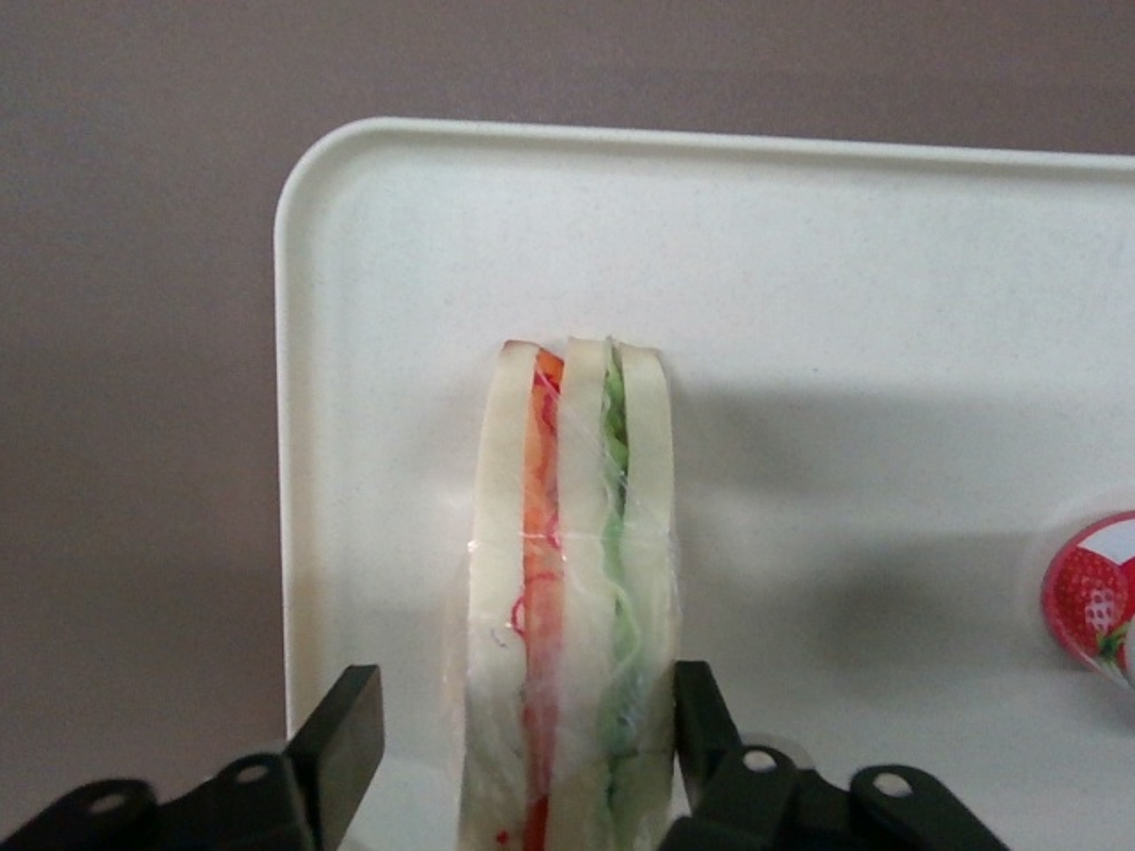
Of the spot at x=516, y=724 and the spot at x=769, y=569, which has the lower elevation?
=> spot at x=769, y=569
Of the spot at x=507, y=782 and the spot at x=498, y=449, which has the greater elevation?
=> spot at x=507, y=782
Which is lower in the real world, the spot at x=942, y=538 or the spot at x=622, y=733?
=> spot at x=942, y=538
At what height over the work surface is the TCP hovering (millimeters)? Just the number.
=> 58
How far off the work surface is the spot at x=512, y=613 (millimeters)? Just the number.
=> 77
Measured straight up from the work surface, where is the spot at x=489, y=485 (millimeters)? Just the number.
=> 54
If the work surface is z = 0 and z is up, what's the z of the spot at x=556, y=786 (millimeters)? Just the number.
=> 89
